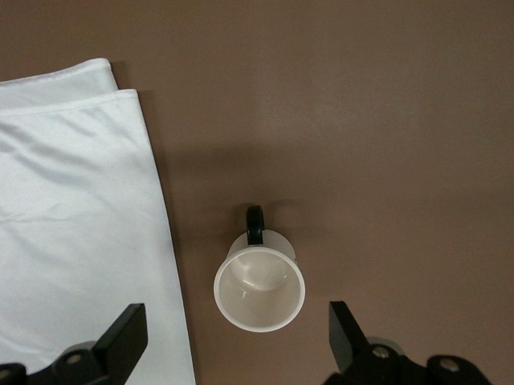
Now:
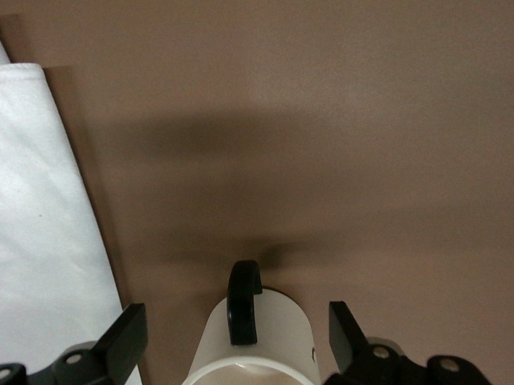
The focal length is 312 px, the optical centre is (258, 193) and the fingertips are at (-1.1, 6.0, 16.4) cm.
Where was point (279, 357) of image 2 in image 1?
[276, 249]
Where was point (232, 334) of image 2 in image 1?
[249, 240]
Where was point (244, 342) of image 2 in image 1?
[255, 243]
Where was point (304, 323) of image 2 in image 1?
[291, 246]
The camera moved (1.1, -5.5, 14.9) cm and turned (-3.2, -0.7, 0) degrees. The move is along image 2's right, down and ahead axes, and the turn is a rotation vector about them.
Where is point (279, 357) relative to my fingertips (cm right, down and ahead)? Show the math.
In image 1: (276, 249)
Lens distortion: small
Corrected for the turn = (276, 249) rotated by (3.2, 0.7, 0) degrees = (280, 231)
Disparity in y = 231 - 357 = -126 px
Pixels from centre = 231 - 193 = 38 px
Depth = (focal length * move down - pixels from centre * move ahead) / disparity = (312 * (-5.5) - 38 * 14.9) / (-126) = (-1716 - 566.2) / (-126) = -2282.2 / (-126) = 18.1 cm
Right of the camera = (x - centre x) * depth / focal length = (279 - 258) * 18.1 / 312 = 1.2 cm
Down from the camera = (y - centre y) * depth / focal length = (357 - 193) * 18.1 / 312 = 9.5 cm
Offset = (right, down, depth) - fingertips = (1.2, 9.5, 18.1) - (-1.1, 6.0, 16.4) = (2.3, 3.5, 1.7) cm
If I closed now, would that point be between the fingertips? no
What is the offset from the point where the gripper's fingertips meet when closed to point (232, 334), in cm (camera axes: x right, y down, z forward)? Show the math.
In image 1: (249, 240)
Lens distortion: small
Corrected for the turn = (249, 240) rotated by (3.2, 0.7, 0) degrees = (253, 222)
Disparity in y = 222 - 334 = -112 px
Pixels from centre = 222 - 193 = 29 px
Depth = (focal length * move down - pixels from centre * move ahead) / disparity = (312 * (-5.5) - 29 * 14.9) / (-112) = (-1716 - 432.1) / (-112) = -2148.1 / (-112) = 19.2 cm
Right of the camera = (x - centre x) * depth / focal length = (232 - 258) * 19.2 / 312 = -1.6 cm
Down from the camera = (y - centre y) * depth / focal length = (334 - 193) * 19.2 / 312 = 8.7 cm
Offset = (right, down, depth) - fingertips = (-1.6, 8.7, 19.2) - (-1.1, 6.0, 16.4) = (-0.5, 2.7, 2.8) cm
If I closed now, would that point be between the fingertips? no
